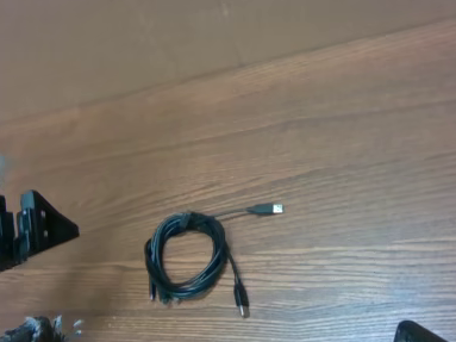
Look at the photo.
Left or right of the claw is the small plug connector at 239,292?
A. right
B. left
A
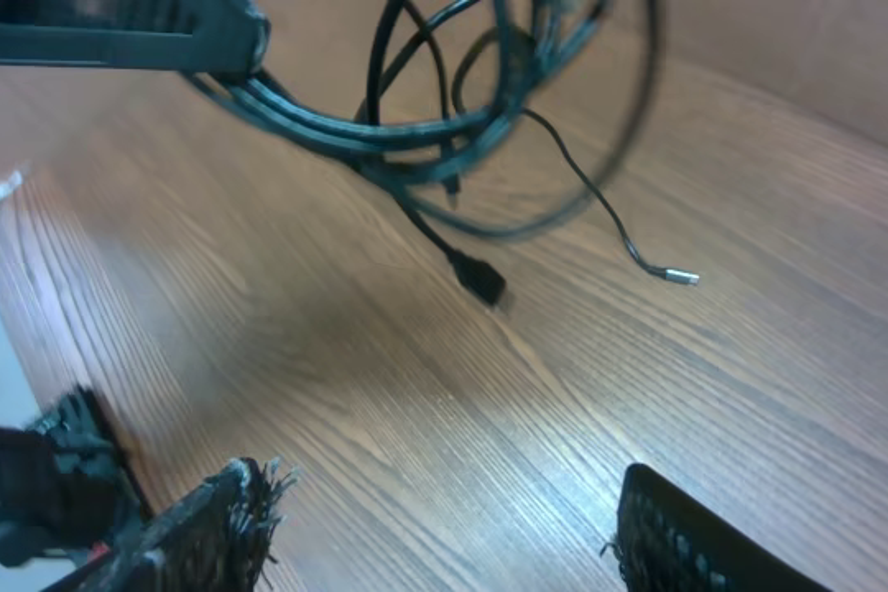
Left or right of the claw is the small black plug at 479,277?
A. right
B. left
A
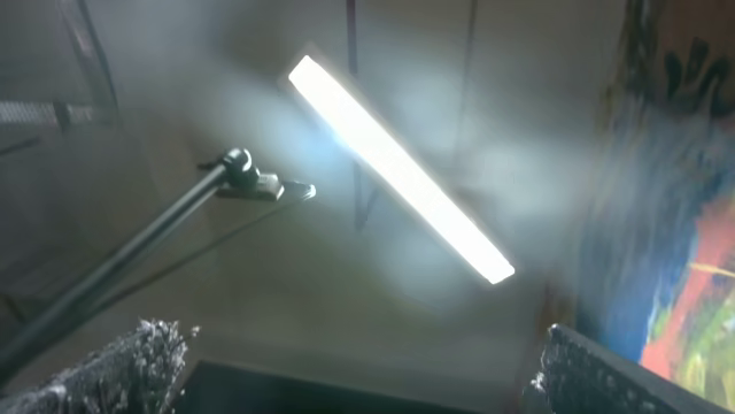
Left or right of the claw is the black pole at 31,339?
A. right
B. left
B
